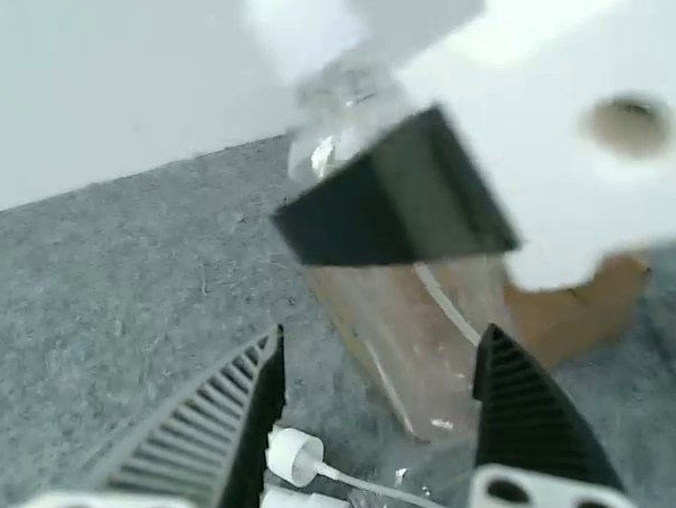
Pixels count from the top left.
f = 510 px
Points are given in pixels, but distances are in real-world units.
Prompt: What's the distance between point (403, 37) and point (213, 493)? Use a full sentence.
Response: Measured point to point, point (403, 37) and point (213, 493) are 0.506 m apart.

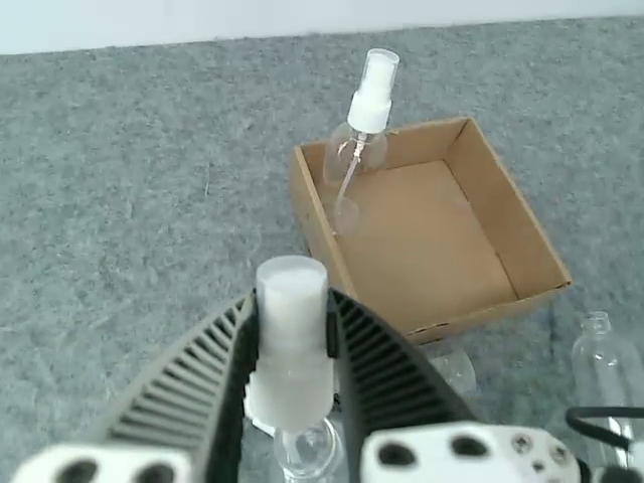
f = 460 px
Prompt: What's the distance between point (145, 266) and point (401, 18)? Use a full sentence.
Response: Measured point to point, point (145, 266) and point (401, 18) are 0.412 m apart.

